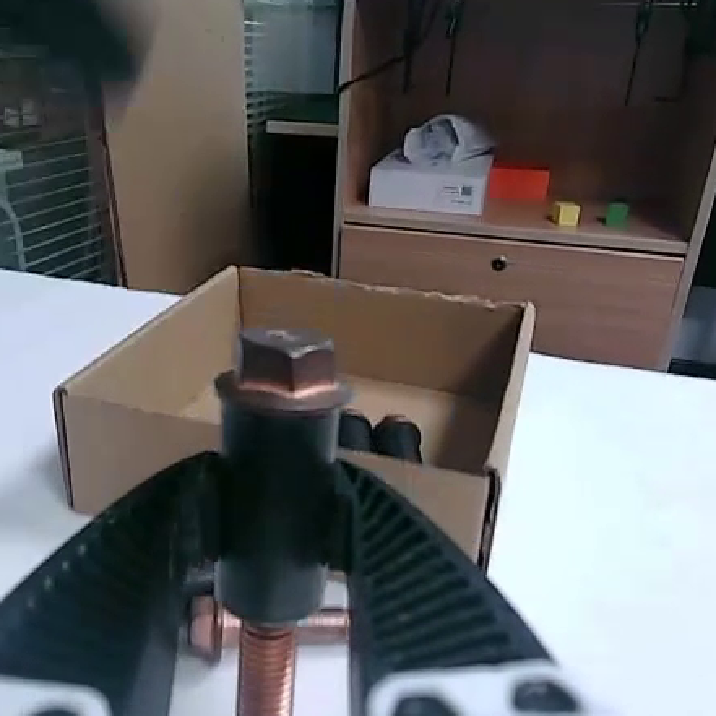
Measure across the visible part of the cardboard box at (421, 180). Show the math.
Physical span ≈ 18.5 cm
Opposite edges: (371, 177), (486, 185)
Span in the image = √((486 - 371)² + (185 - 177)²) = 115 px
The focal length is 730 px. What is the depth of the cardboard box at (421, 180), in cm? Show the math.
Depth = focal length × physical span / span in the image = 730 × 18.5 / 115 = 117.4 cm
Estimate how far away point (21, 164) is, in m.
1.13
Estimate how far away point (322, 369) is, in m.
0.12
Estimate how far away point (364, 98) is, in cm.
118.8
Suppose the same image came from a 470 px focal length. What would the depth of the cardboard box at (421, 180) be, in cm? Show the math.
Depth = focal length × physical span / span in the image = 470 × 18.5 / 115 = 75.6 cm
